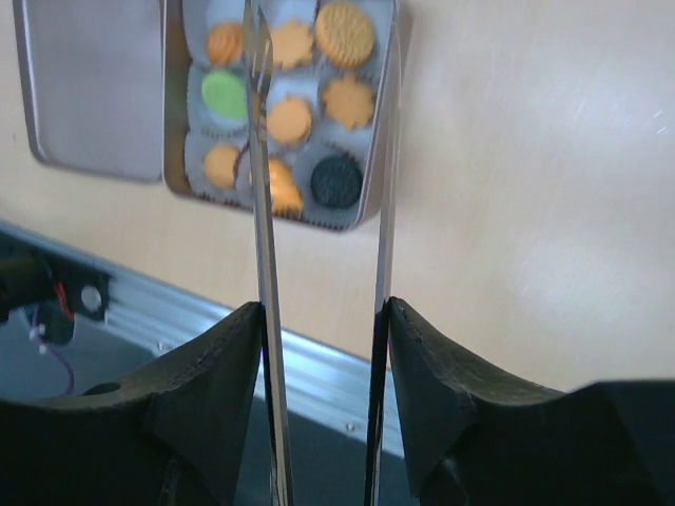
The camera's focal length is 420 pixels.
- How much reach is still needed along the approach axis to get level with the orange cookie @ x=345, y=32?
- 253mm.
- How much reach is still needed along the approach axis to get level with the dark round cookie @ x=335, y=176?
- 196mm.
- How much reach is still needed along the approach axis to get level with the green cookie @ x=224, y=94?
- 253mm.
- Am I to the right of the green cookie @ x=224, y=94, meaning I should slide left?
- yes
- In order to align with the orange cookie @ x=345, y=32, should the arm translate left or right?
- Right!
